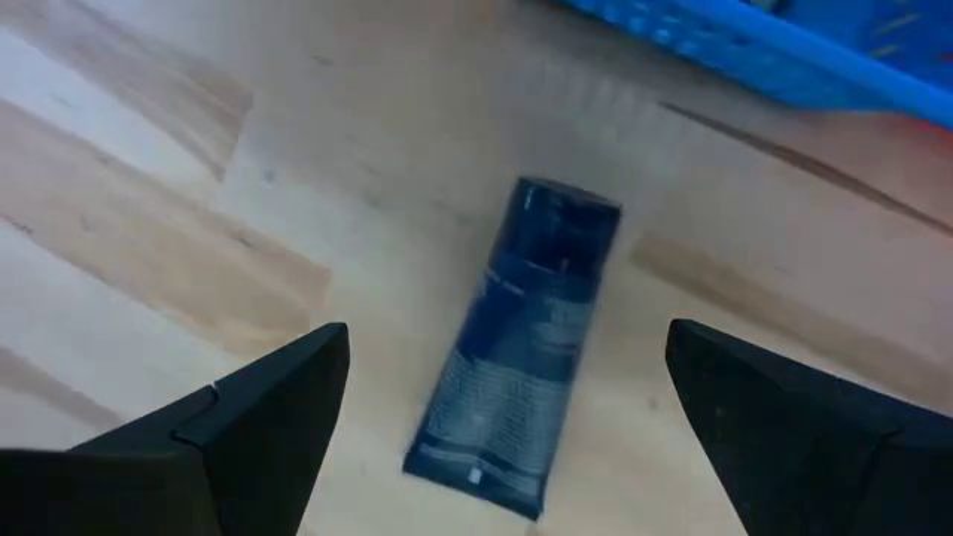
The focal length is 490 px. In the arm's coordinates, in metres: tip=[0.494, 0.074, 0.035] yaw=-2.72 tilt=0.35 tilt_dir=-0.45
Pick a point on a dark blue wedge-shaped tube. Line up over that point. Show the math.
Dark blue wedge-shaped tube: pixel (518, 349)
Going straight down, the gripper lands at: (530, 330)
Gap right in the image: about -0.004 m
Gap up in the image: about -0.006 m
Image right, in the arm's axes = (cos(yaw), sin(yaw)) = (cos(-2.72), sin(-2.72)) = (-0.912, -0.409)
Image up, in the arm's axes = (-sin(yaw), cos(yaw)) = (0.409, -0.912)
Move = gap right * image right + gap up * image up = -0.004 * (-0.912, -0.409) + (-0.006) * (0.409, -0.912) = (0.001, 0.007) m
Goal = tip + move = (0.494, 0.074) + (0.001, 0.007) = (0.495, 0.081) m
Distance to move = sqrt(0.001^2 + 0.007^2) = 0.007 m
Lined up before moving (within 0.02 m)? 0.007 < 0.02, so yes
